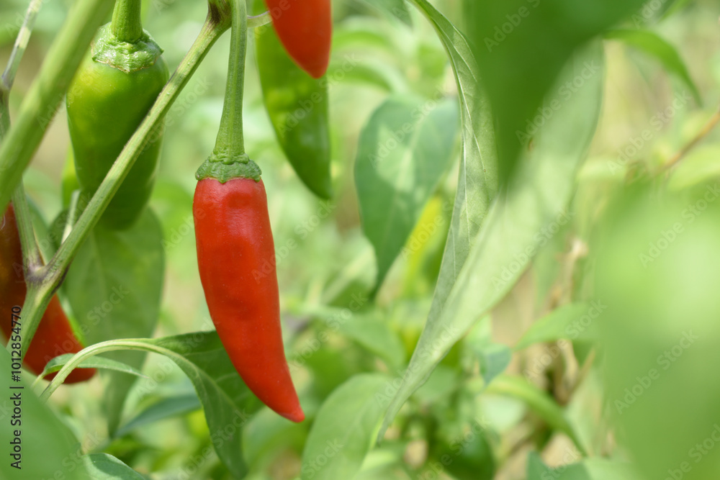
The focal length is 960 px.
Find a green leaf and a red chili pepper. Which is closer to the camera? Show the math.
Green leaf: pixel (513, 224), depth ≈ 13.9 cm
Red chili pepper: pixel (244, 286), depth ≈ 18.8 cm
Depths: 13.9 < 18.8
Closer to the camera: green leaf
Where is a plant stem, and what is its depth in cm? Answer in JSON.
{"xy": [119, 173], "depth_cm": 17.7}
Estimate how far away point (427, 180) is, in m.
0.246
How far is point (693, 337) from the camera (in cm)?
11.9
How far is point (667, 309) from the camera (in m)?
0.119
